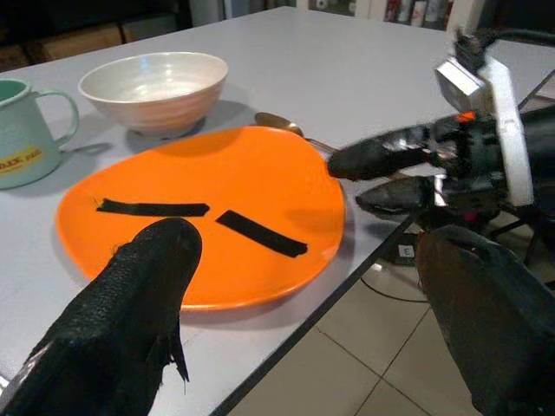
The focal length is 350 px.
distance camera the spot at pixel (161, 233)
approximately 83 millimeters
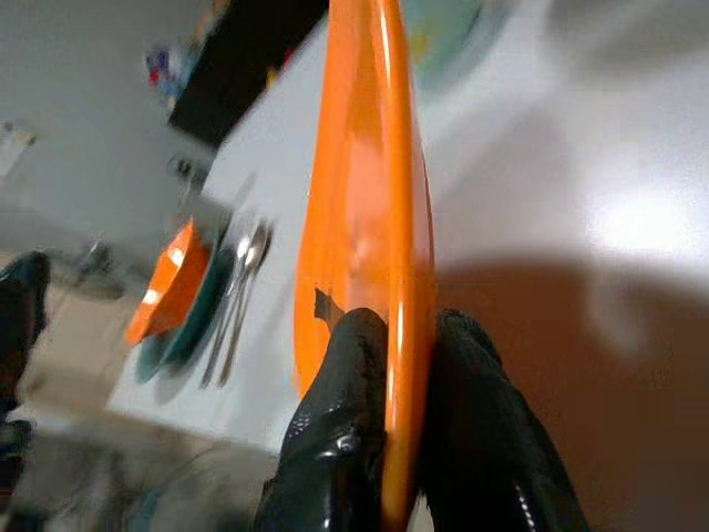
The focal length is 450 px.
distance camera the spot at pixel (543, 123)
approximately 191 millimeters
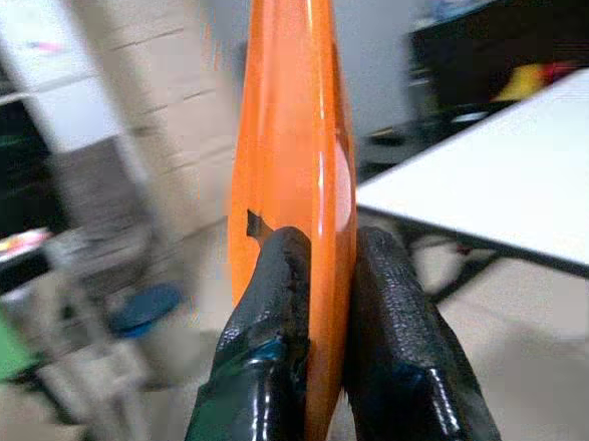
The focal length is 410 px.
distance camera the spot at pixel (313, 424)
approximately 62 millimeters
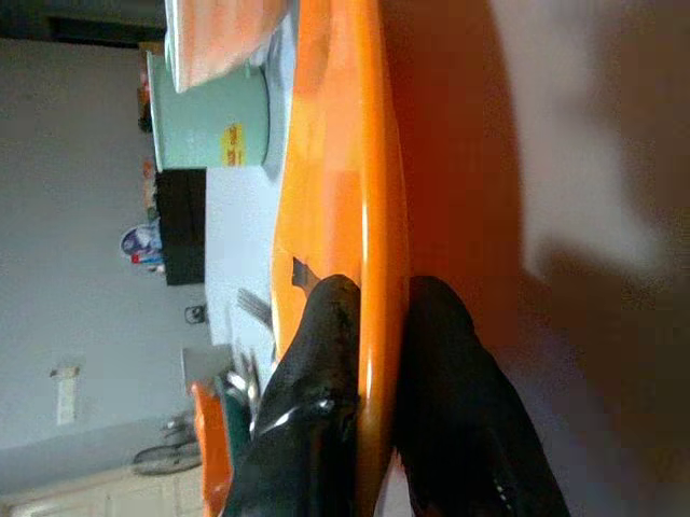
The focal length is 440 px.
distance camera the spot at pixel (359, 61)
approximately 67 millimeters
